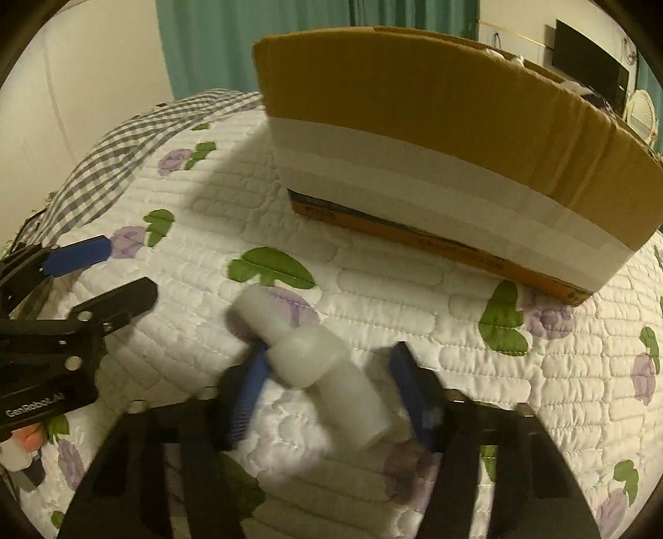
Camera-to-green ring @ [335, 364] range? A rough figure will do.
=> I don't see a green ring.
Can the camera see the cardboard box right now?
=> Yep
